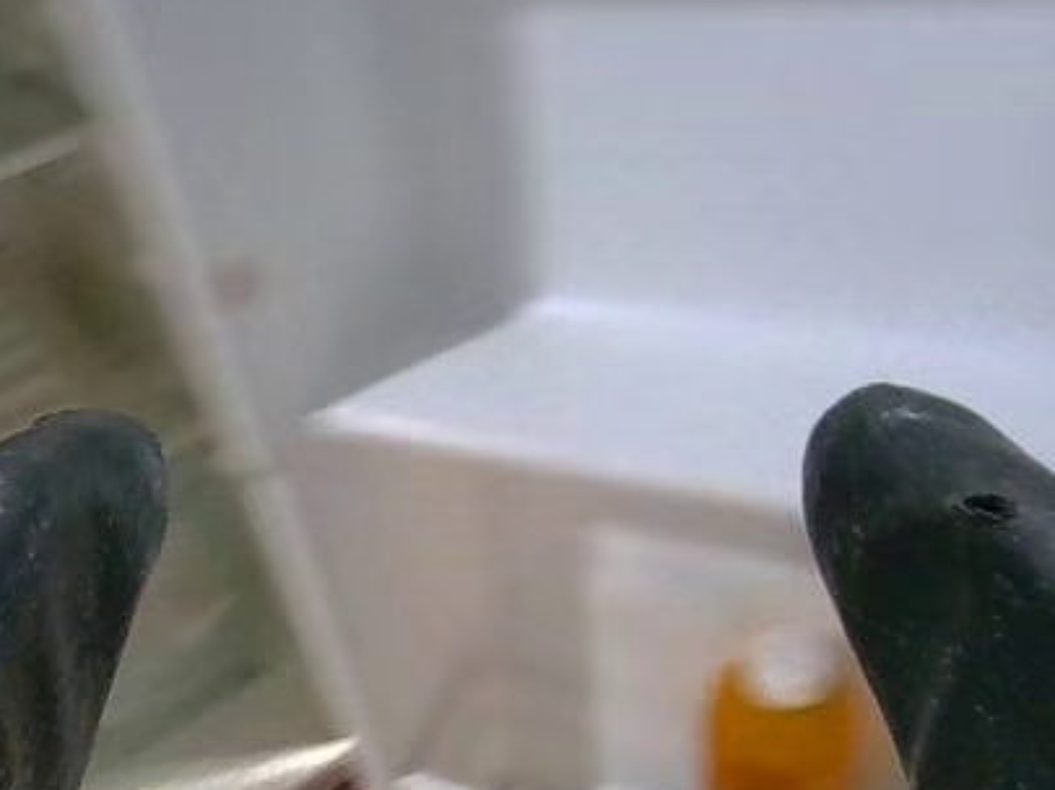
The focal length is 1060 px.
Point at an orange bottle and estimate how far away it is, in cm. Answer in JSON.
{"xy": [783, 726], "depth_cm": 40.7}
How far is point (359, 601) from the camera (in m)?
0.430
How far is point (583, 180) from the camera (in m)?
0.332
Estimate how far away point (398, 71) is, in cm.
32.7
